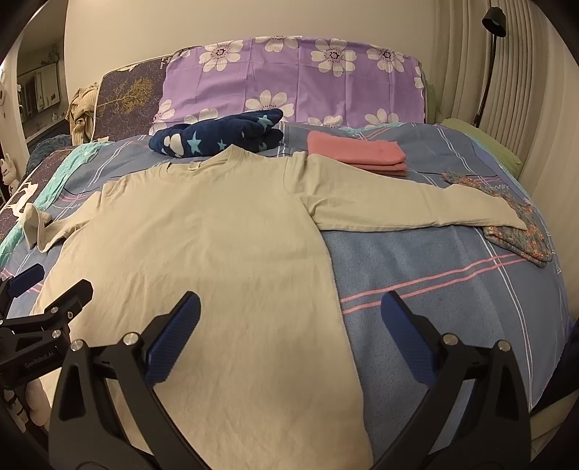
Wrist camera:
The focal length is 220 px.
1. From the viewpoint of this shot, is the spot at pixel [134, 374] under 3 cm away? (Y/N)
N
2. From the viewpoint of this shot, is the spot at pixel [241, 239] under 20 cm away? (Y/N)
N
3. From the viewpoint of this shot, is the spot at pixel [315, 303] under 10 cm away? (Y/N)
N
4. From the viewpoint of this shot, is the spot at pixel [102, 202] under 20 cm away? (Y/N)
N
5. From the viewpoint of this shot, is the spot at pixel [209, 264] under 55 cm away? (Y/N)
Y
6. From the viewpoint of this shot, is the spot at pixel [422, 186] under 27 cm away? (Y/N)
N
